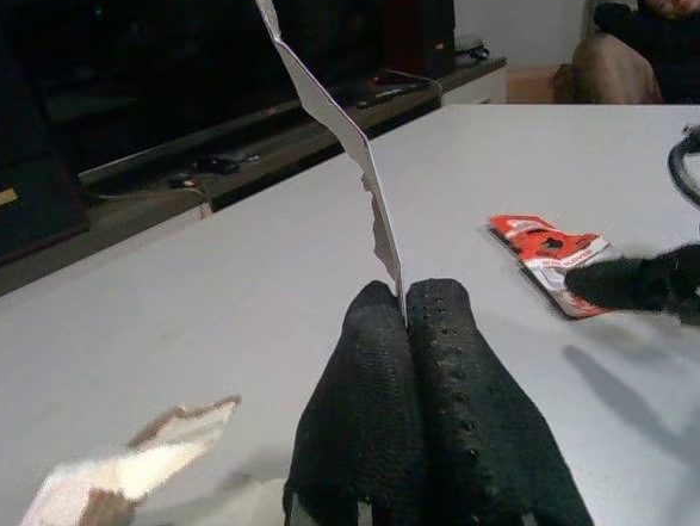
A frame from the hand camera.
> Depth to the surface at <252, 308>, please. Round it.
40 cm
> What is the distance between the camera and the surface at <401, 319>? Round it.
8 cm
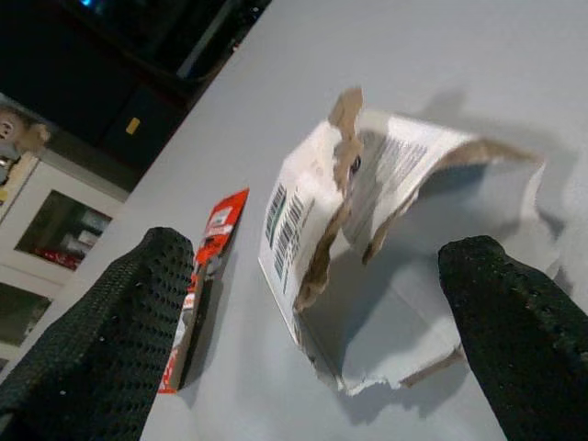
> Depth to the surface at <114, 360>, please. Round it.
6 cm
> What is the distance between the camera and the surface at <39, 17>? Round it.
82 cm
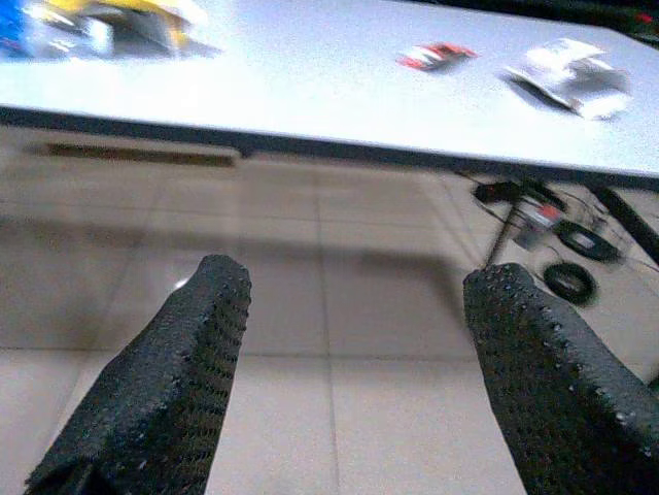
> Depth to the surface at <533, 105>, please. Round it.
43 cm
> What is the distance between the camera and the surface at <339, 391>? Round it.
91 cm
